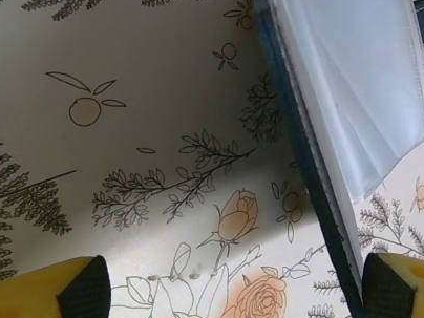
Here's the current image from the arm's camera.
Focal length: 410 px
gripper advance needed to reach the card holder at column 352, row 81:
84 millimetres
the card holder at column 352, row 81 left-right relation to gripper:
right
